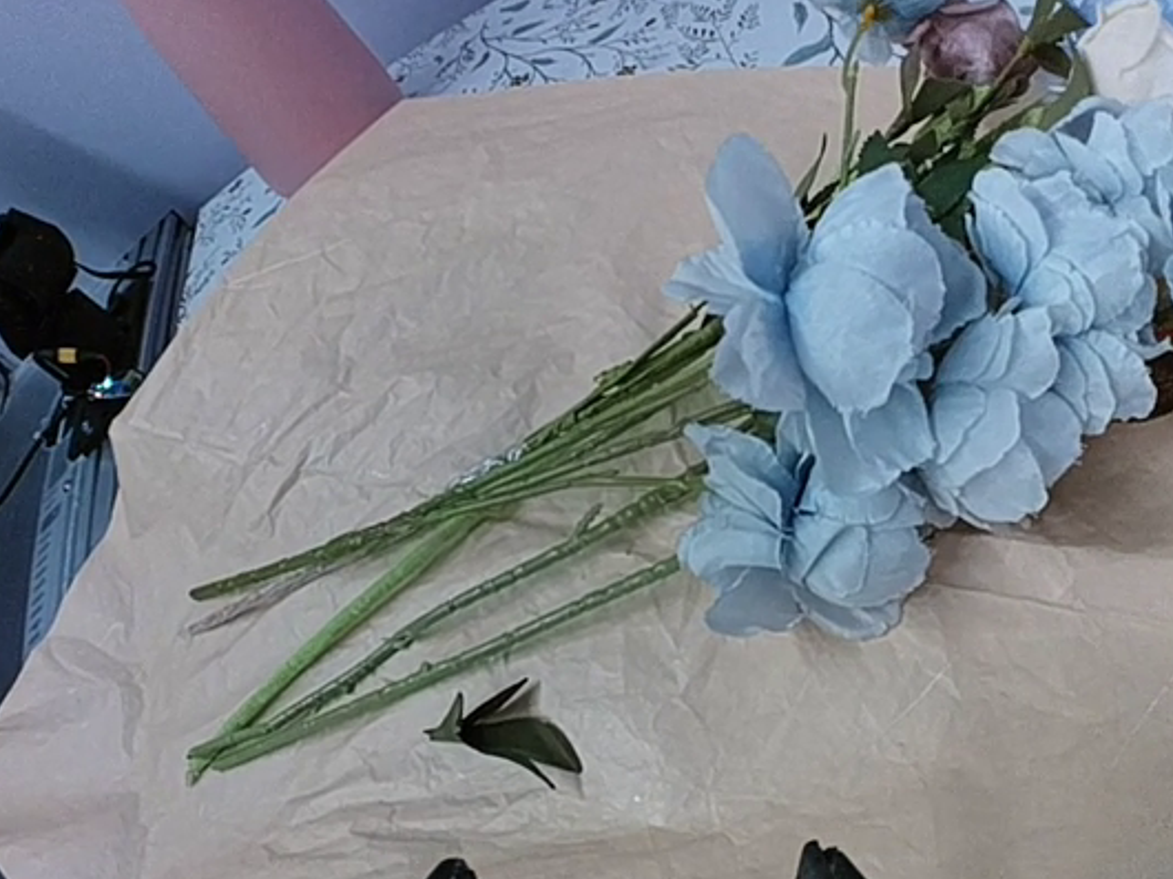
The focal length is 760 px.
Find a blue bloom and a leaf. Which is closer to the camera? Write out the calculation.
Blue bloom: at (791, 552), depth ≈ 19.0 cm
Leaf: at (819, 45), depth ≈ 35.1 cm
Compare the depths: 19.0 < 35.1
Closer: blue bloom
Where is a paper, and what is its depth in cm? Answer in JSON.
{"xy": [1076, 769], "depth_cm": 15.8}
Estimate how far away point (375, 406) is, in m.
0.323
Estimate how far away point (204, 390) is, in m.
0.350
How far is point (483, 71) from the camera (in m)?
0.484
